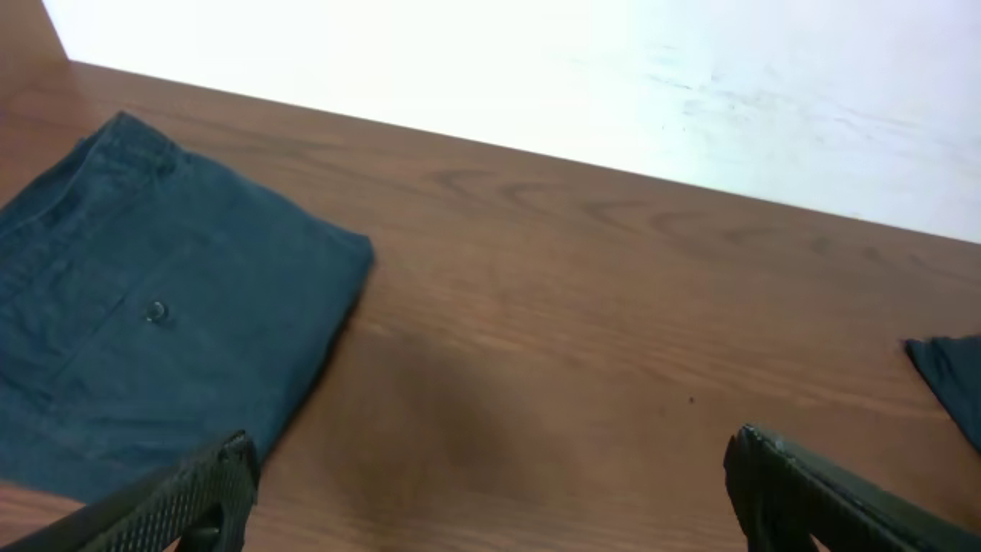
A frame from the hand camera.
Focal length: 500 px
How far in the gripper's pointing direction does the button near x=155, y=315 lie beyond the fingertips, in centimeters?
22.9 cm

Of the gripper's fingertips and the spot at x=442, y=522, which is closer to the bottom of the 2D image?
The spot at x=442, y=522

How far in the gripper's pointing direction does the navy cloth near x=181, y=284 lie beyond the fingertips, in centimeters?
25.4 cm

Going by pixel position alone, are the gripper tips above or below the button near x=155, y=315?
Below

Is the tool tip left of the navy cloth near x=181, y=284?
No

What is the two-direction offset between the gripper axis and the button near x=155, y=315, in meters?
Left 0.239 m; down 0.105 m

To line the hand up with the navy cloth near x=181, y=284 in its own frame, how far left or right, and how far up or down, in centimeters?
Left 23.2 cm; down 9.4 cm

